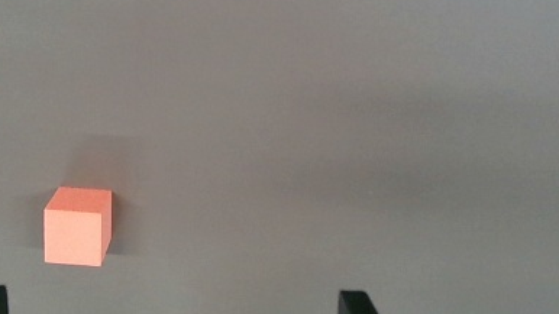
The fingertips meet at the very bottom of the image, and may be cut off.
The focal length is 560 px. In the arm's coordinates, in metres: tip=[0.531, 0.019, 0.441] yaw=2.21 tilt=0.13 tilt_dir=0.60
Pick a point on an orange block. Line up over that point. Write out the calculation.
Orange block: pixel (77, 213)
Where the gripper would land: (202, 50)
Error right in the image ≈ -0.132 m
Error up in the image ≈ -0.162 m
Image right, in the arm's axes = (cos(yaw), sin(yaw)) = (cos(2.21), sin(2.21)) = (-0.597, 0.803)
Image up, in the arm's axes = (-sin(yaw), cos(yaw)) = (-0.803, -0.597)
Move = error right · image right + error up · image up = -0.132 · (-0.597, 0.803) + (-0.162) · (-0.803, -0.597) = (0.209, -0.009) m
Target = tip + move = (0.531, 0.019) + (0.209, -0.009) = (0.740, 0.010) m
Distance to move = √(0.209² + (-0.009)²) = 0.209 m
Lined up already (within 0.02 m)? 0.209 ≥ 0.02, so no
